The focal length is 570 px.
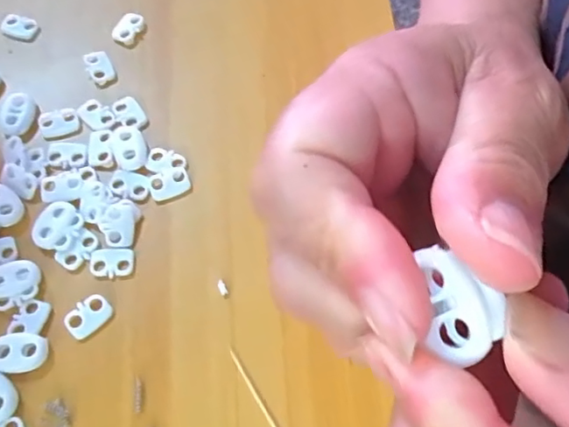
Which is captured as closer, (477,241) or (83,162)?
(477,241)

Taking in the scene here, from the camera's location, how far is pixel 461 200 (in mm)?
104

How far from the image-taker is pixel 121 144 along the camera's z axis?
266mm

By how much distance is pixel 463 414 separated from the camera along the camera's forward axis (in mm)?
95

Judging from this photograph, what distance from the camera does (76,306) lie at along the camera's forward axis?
0.777 feet

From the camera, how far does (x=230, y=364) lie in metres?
0.231

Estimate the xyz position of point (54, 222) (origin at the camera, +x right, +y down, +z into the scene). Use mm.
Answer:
(-100, 4, 249)

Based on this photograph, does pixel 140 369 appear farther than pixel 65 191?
No

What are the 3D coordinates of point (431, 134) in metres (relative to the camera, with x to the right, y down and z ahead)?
(0.033, -0.018, 0.130)

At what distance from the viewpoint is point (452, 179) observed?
0.110m

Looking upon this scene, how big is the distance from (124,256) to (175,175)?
0.143 ft

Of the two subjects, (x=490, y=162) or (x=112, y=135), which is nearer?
(x=490, y=162)

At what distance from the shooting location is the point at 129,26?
0.297 m

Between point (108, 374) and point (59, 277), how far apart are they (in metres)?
0.048

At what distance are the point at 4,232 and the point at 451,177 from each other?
20.9 centimetres

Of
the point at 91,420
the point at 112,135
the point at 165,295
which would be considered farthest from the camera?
the point at 112,135

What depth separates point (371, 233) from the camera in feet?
0.330

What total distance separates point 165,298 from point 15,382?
6.6 cm

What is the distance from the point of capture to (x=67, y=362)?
230 mm

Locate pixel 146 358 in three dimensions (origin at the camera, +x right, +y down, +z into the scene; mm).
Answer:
(-56, 58, 231)

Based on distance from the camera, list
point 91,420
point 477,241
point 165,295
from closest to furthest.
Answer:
point 477,241 → point 91,420 → point 165,295
